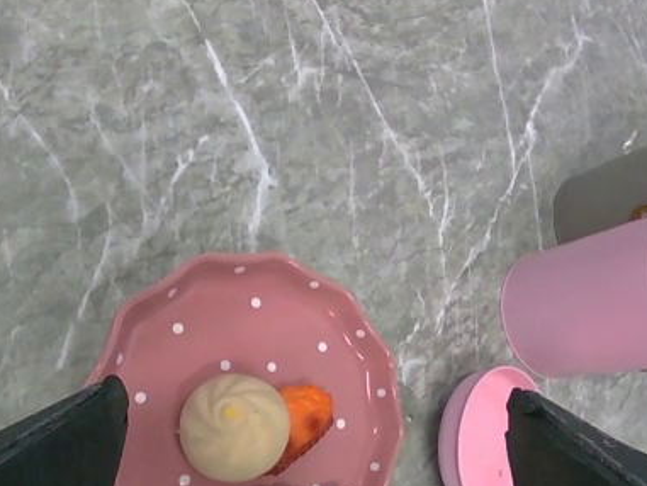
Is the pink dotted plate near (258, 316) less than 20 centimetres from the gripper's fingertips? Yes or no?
No
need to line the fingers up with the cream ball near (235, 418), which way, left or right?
Left
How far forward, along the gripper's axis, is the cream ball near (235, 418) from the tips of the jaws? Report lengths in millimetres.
97 millimetres
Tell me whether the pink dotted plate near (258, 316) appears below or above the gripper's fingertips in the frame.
Above
